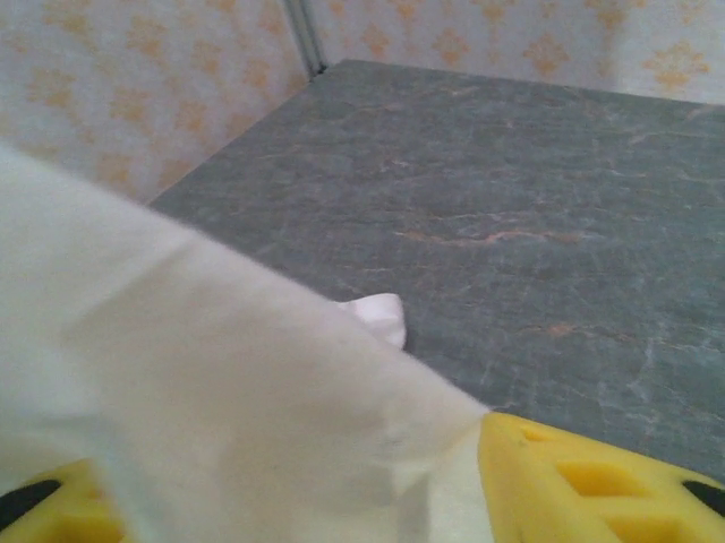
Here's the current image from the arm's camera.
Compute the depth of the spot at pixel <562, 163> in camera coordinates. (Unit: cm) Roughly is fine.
46 centimetres.
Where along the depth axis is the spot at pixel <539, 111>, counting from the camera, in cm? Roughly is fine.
54 centimetres.
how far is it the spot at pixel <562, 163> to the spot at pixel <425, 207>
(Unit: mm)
152 millimetres.
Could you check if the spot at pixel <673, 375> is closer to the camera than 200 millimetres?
No.
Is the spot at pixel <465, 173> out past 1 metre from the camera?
No.
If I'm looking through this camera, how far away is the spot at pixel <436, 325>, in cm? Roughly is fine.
37 centimetres.
